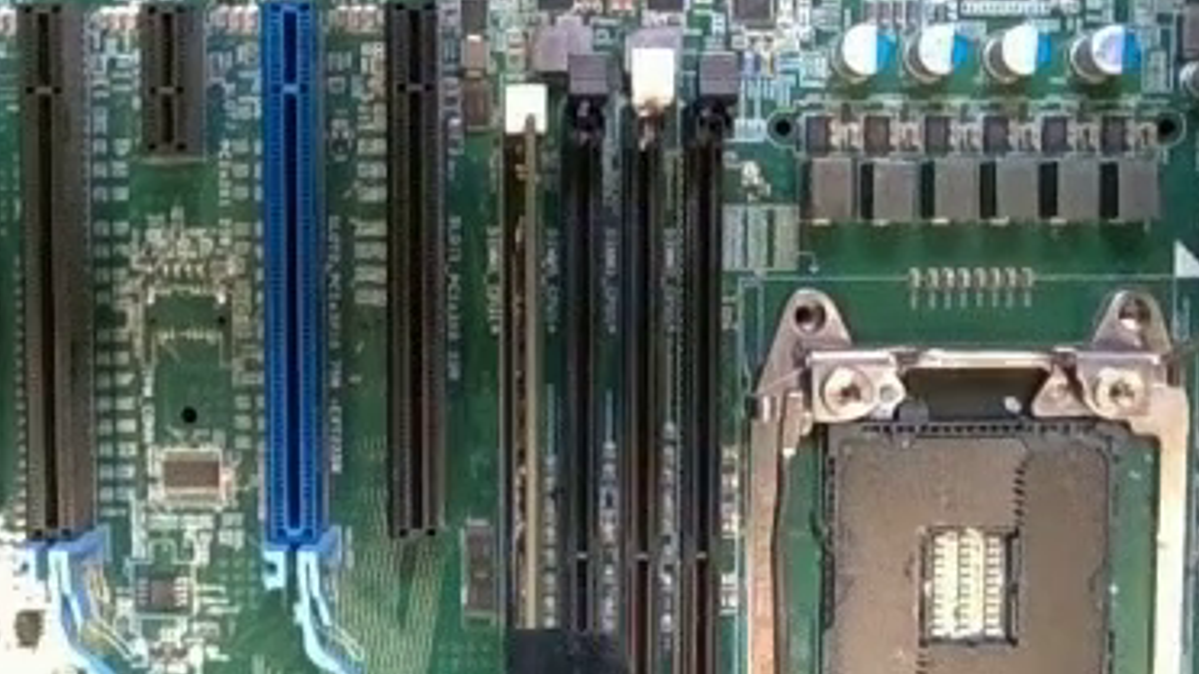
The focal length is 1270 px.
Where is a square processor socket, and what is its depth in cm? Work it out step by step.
Pixel: (968, 533)
Edge pixels: (831, 588), (1108, 592)
Size in the image = √((1108 − 831)² + (592 − 588)²) = 277 px
Physical size ≈ 4.8 cm
Distance from the camera = focal length × physical size ÷ size in the image = 1270 × 4.8 ÷ 277 = 22.0 cm
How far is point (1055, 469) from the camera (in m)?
0.22
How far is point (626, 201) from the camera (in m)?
0.21
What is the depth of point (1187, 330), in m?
0.22
